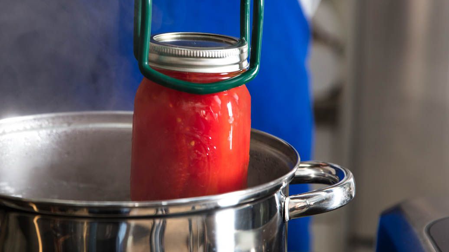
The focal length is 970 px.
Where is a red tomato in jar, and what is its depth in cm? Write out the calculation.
Location: (190, 140)
Edge pixels: (131, 187), (248, 92)
Size in the image = √((248 - 131)² + (187 - 92)²) = 151 px
Physical size ≈ 11.6 cm
Depth = focal length × physical size / size in the image = 970 × 11.6 / 151 = 74.5 cm
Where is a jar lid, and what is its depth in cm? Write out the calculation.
Location: (198, 52)
Edge pixels: (150, 49), (247, 54)
Size in the image = √((247 - 150)² + (54 - 49)²) = 97 px
Physical size ≈ 7.3 cm
Depth = focal length × physical size / size in the image = 970 × 7.3 / 97 = 73.0 cm
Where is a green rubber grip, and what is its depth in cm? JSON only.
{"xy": [246, 21], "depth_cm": 77.8}
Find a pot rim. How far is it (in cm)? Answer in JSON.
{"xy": [95, 204], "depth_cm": 61.7}
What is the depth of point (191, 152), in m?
0.743
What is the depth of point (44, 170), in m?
0.882
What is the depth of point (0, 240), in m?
0.650
